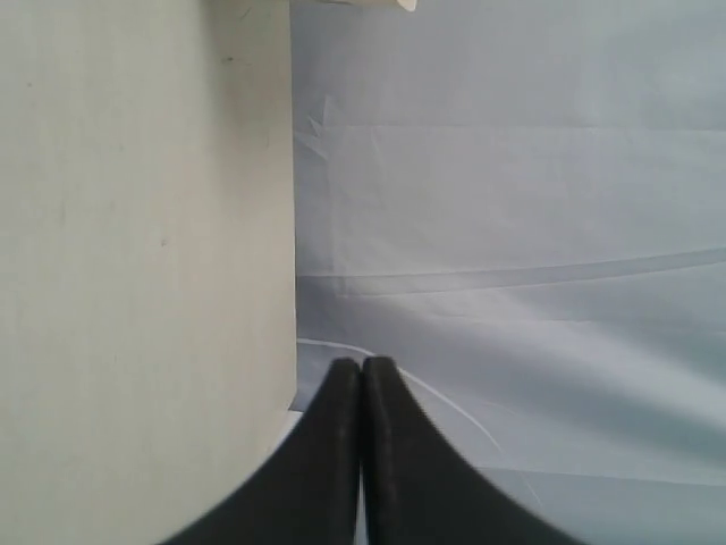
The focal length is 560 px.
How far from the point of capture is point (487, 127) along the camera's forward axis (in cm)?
73.9

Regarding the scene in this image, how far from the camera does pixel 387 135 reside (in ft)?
2.511

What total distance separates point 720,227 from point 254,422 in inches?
24.46

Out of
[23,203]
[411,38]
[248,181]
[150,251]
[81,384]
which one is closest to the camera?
[23,203]

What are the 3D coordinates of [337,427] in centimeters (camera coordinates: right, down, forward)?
(-0.4, 2.8, 8.7)

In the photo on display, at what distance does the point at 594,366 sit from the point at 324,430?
78.8cm

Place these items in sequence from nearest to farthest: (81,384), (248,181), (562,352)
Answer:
(81,384) → (248,181) → (562,352)

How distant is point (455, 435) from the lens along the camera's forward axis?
854mm

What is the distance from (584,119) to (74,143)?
0.613 m

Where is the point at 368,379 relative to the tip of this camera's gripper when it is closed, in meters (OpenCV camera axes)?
(0.002, -0.008, -0.016)

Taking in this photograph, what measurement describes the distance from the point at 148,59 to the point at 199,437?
0.993 ft

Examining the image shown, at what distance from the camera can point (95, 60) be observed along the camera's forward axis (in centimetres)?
30.7

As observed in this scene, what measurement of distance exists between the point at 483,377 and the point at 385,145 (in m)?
0.367

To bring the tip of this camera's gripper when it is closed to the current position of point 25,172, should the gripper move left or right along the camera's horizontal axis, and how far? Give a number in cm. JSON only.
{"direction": "left", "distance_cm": 15.6}

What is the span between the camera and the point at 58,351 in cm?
29.6

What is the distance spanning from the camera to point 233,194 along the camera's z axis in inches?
19.88

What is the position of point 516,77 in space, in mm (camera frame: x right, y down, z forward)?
(199, -218, 716)

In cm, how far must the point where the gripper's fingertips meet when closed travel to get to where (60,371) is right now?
24.0

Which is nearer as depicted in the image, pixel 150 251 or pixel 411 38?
pixel 150 251

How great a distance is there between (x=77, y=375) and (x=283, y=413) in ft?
1.419

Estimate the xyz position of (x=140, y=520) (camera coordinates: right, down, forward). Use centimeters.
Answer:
(-15.2, 18.8, 38.9)

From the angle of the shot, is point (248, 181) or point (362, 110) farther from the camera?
point (362, 110)

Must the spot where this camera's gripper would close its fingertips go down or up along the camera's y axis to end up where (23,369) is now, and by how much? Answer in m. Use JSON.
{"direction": "down", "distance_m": 0.026}

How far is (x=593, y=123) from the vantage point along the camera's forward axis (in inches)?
28.10

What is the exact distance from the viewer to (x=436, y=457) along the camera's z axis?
78 mm

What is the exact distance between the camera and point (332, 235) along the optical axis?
81.7cm

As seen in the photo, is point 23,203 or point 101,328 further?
point 101,328
